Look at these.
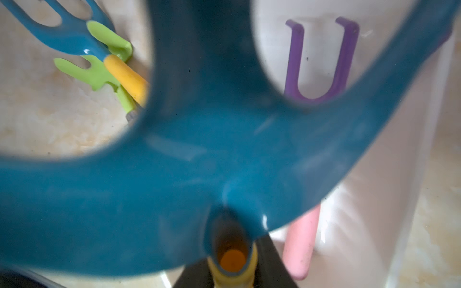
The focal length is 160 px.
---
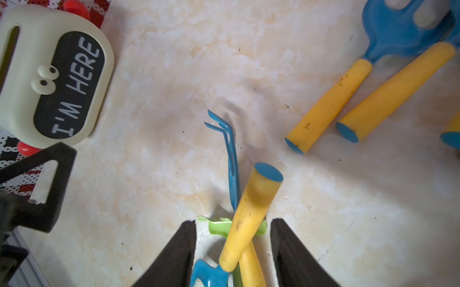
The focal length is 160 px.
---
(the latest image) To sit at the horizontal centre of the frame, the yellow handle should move left.
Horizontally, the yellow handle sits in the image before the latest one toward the left.
